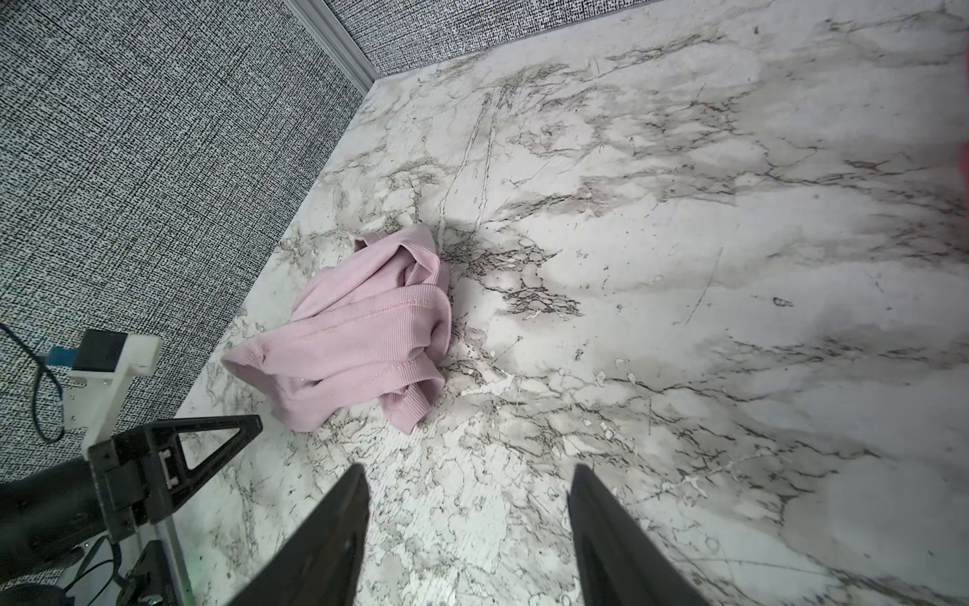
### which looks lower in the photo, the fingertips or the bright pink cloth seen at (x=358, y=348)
The fingertips.

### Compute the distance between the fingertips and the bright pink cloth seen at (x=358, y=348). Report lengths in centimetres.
~21.3 cm.

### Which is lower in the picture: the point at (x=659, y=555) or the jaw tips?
The point at (x=659, y=555).

